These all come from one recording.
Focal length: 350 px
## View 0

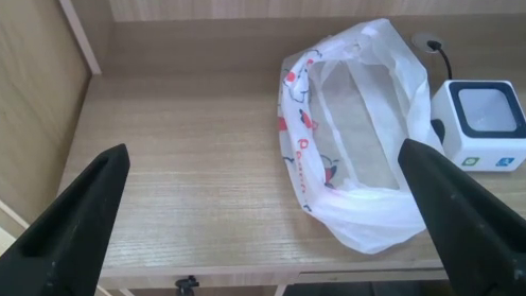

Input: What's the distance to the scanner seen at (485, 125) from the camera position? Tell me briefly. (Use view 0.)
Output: Maybe 452 mm.
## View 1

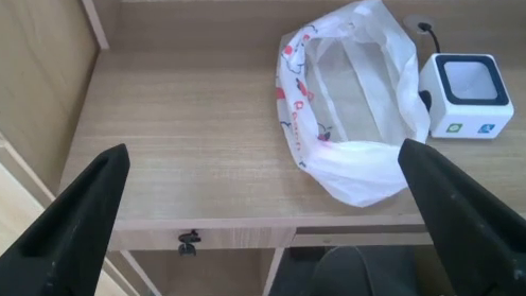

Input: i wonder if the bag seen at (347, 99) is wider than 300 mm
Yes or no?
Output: No
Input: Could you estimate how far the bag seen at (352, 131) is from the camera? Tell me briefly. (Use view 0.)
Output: The bag seen at (352, 131) sits about 518 mm away.
